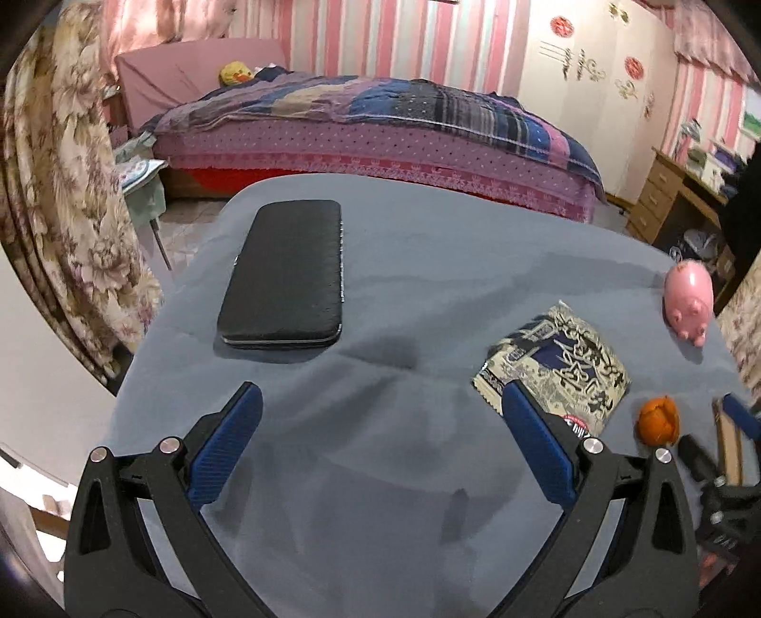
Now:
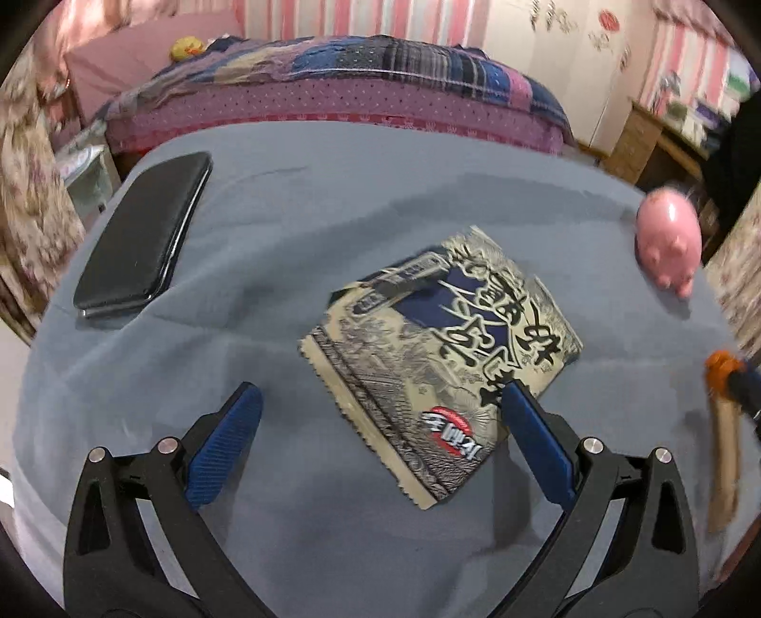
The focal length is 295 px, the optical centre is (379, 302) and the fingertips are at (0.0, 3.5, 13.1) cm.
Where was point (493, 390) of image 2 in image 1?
[595, 403]
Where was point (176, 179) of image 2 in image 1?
[311, 223]
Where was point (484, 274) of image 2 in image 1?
[576, 335]
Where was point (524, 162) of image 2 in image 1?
[584, 239]
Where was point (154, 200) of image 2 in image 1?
[291, 240]
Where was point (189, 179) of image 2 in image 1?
[328, 226]
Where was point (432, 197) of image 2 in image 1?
[527, 274]
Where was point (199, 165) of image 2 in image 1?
[333, 214]
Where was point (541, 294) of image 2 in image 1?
[608, 345]
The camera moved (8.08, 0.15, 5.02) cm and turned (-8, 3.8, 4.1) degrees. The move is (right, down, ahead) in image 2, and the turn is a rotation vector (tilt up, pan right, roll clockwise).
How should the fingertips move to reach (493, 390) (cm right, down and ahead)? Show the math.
Same point in image 1: (595, 403)
Lens distortion: too large to triangulate
Depth by eye ≈ 10.5 cm
Right of the camera ≈ 4.4 cm
Down from the camera ≈ 3.4 cm
From the fingertips = (right, down, depth) - fingertips = (4.4, 3.4, 10.5) - (0.0, 3.5, 13.1) = (4.4, -0.1, -2.6) cm
Between the fingers? maybe
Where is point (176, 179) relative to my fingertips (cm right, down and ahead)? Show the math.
Same point in image 1: (311, 223)
Lens distortion: too large to triangulate
Depth by eye ≈ 17.1 cm
Right of the camera ≈ -15.5 cm
Down from the camera ≈ -9.4 cm
From the fingertips = (right, down, depth) - fingertips = (-15.5, -9.4, 17.1) - (0.0, 3.5, 13.1) = (-15.5, -12.9, 4.0) cm
Between the fingers? no
